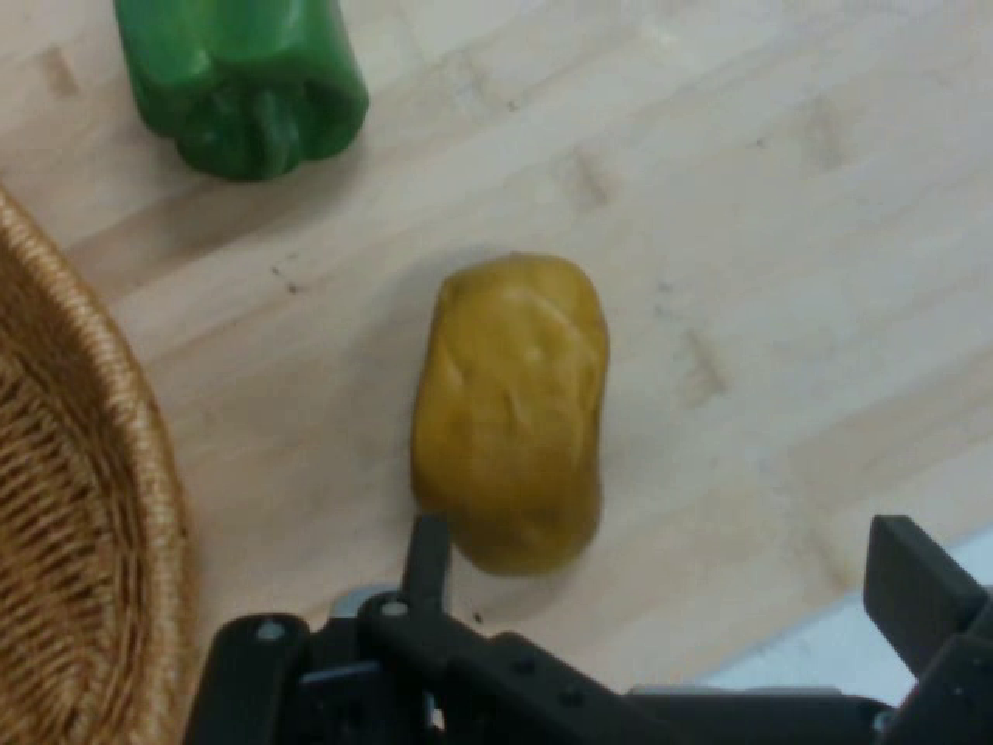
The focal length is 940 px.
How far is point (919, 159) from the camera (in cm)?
30.4
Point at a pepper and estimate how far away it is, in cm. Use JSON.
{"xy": [242, 79], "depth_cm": 26.1}
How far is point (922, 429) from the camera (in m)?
0.293
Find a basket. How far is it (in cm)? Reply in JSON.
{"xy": [78, 530], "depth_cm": 29.8}
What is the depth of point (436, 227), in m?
0.310
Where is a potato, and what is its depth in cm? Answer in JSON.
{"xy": [511, 410], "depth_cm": 25.0}
